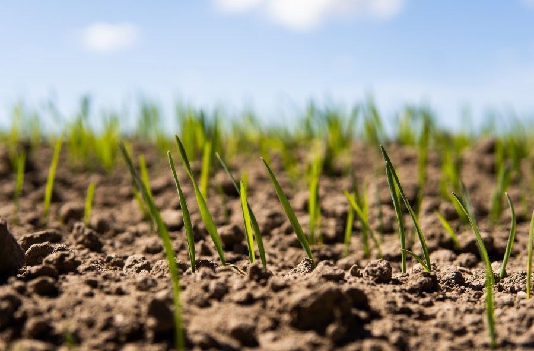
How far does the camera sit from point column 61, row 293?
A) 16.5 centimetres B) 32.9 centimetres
B
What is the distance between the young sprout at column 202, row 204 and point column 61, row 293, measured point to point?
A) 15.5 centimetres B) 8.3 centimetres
B
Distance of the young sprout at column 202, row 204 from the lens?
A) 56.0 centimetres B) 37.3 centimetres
B
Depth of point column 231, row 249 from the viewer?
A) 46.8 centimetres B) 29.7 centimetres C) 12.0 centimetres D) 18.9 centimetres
A
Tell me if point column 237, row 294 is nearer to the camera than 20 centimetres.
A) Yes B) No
B
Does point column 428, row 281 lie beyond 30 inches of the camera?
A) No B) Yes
A
